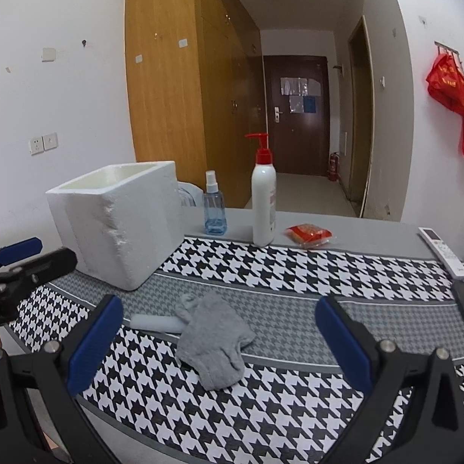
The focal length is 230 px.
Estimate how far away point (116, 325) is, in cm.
9.7
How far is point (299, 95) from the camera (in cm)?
307.5
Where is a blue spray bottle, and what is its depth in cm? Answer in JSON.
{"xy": [215, 207], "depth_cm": 45.6}
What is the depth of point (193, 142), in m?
1.445
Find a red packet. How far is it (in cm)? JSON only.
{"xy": [309, 234], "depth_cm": 40.3}
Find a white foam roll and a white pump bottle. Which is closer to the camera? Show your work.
White foam roll: at (154, 322), depth: about 26.4 cm
White pump bottle: at (264, 200), depth: about 38.0 cm
Depths: 26.4 < 38.0
Answer: white foam roll
